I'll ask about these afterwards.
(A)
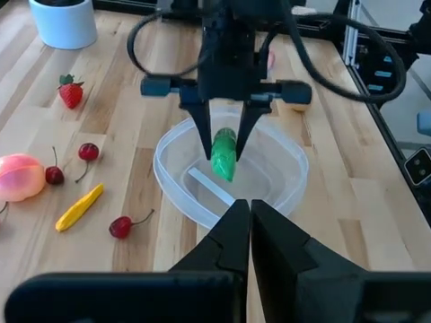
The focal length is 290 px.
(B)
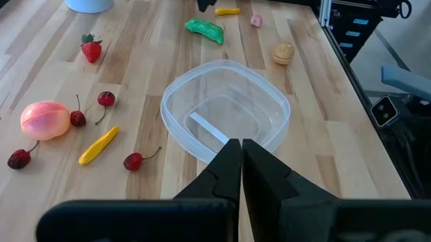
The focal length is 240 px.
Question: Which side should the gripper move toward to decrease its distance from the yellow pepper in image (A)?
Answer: Left.

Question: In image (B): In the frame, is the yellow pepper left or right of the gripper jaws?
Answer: Left.

